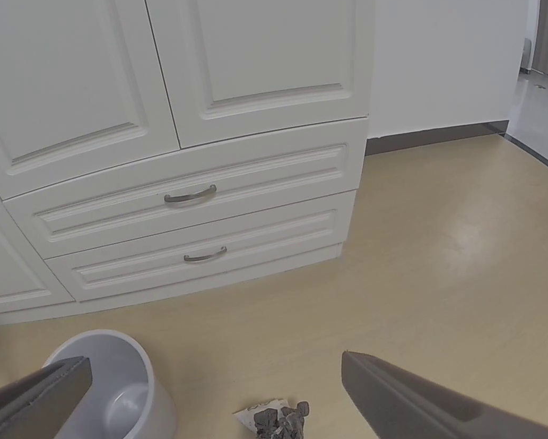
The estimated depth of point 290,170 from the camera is 581mm.
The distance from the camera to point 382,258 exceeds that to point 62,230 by 388mm.
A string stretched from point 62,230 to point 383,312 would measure 824mm.
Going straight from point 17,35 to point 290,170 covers 558mm.
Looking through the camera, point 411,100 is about 1254mm away.
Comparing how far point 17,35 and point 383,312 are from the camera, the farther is point 383,312.
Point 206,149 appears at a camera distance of 488mm.
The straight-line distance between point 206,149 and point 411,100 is 1196mm.
